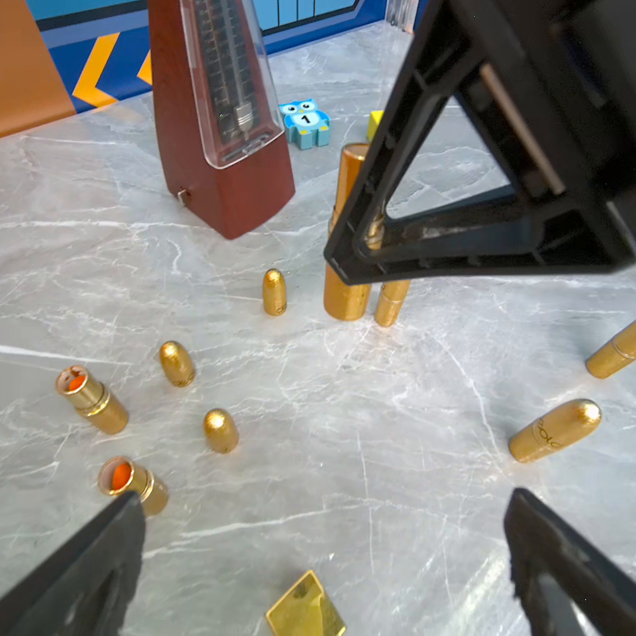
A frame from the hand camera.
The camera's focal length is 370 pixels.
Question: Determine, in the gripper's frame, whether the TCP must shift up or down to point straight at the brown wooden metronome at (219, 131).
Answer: up

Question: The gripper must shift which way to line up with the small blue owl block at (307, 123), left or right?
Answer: left

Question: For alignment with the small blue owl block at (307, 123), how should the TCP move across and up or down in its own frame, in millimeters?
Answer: 22 millimeters left; 63 millimeters up

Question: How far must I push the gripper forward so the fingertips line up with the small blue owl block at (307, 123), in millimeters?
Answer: 402 millimeters

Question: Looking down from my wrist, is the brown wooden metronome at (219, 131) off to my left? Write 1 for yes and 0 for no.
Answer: 1

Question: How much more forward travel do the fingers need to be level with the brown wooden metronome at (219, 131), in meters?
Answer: 0.251 meters

